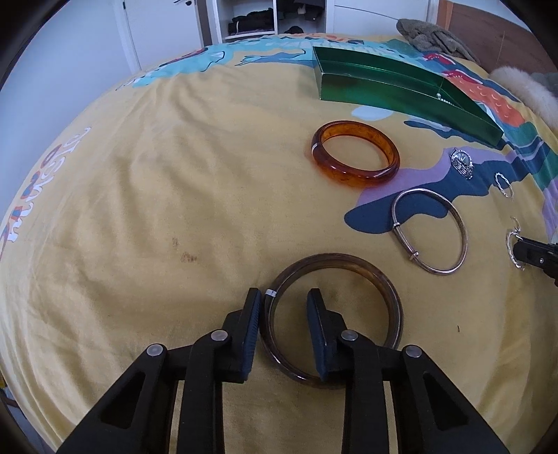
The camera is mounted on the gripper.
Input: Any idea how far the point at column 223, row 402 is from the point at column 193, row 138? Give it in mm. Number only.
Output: 208
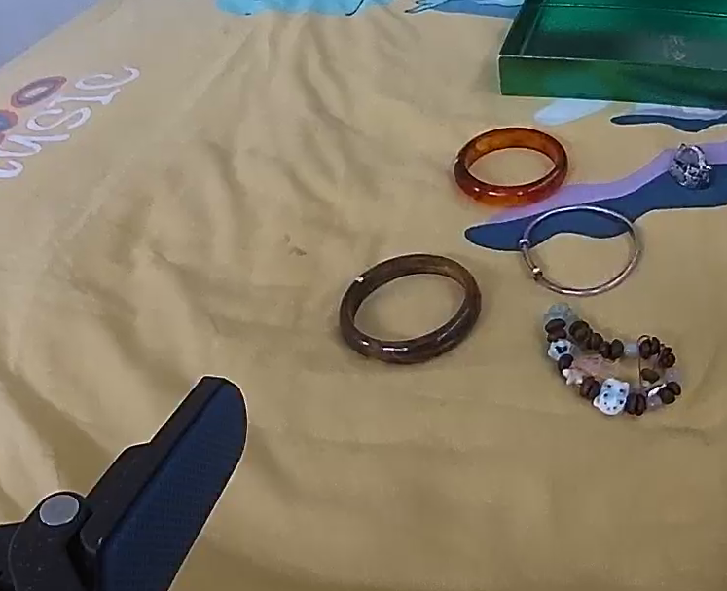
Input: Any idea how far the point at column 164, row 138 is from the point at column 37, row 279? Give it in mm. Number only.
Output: 190
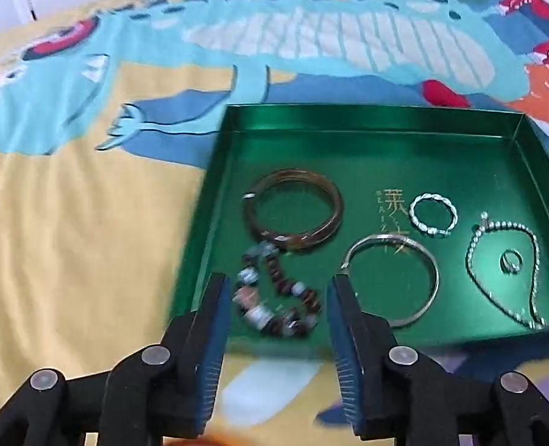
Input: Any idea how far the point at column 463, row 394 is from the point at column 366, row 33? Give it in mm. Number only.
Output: 500
